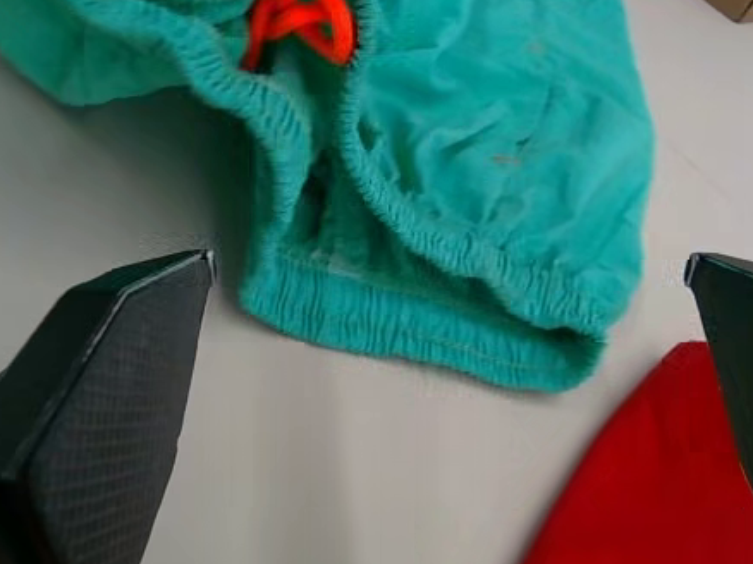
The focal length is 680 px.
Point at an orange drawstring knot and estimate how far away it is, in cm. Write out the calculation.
Position in the image: (303, 11)
Endpoints: (253, 4), (355, 17)
Apparent size = √((355 - 253)² + (17 - 4)²) = 103 px
Actual size ≈ 2.4 cm
Distance = focal length · actual size / apparent size = 680 · 2.4 / 103 = 15.8 cm
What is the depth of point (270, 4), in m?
0.16
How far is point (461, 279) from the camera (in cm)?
19.8
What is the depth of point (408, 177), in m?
0.21
